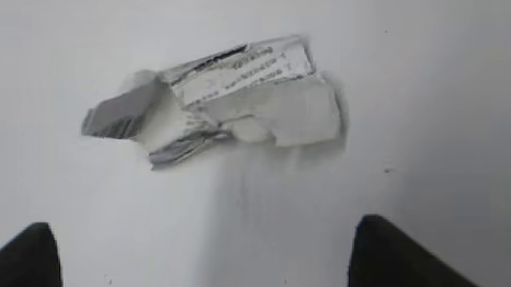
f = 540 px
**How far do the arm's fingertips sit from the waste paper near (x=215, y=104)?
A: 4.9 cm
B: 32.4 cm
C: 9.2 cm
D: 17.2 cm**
C

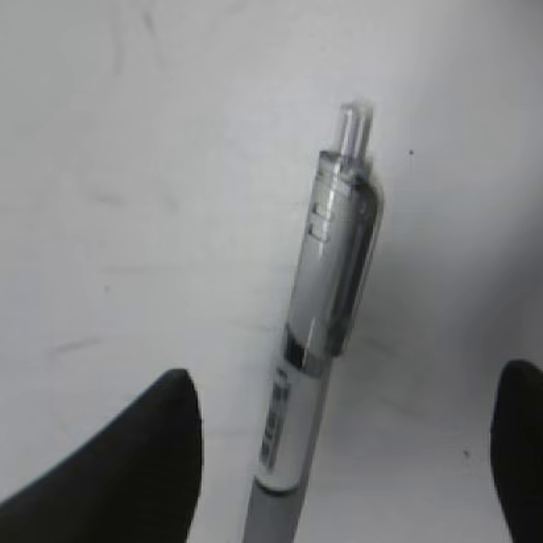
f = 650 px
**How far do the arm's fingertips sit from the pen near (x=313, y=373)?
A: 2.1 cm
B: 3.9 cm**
B

